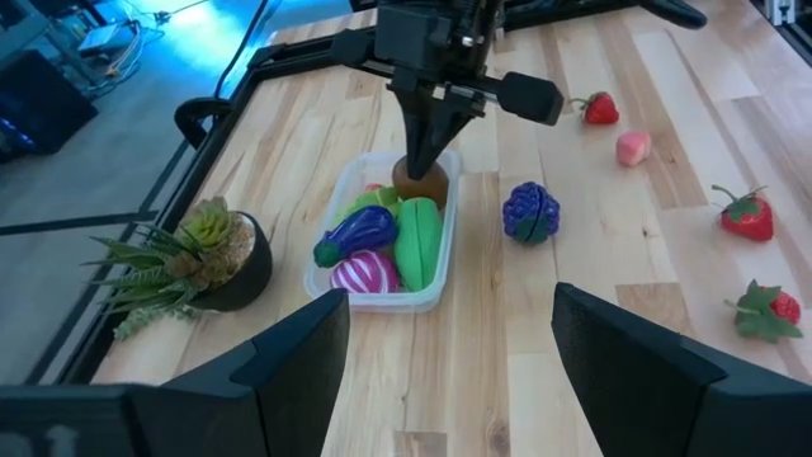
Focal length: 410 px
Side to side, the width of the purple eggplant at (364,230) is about 3.0 cm.
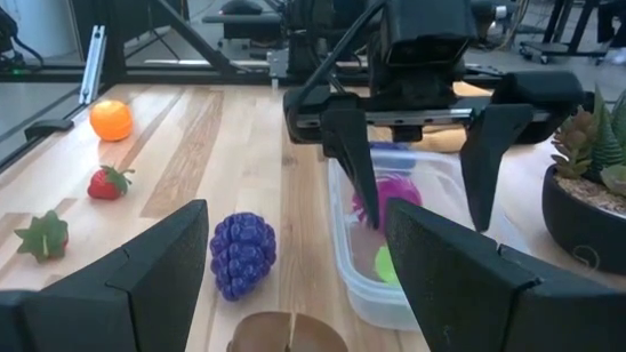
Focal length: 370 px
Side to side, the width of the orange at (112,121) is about 5.1 cm.
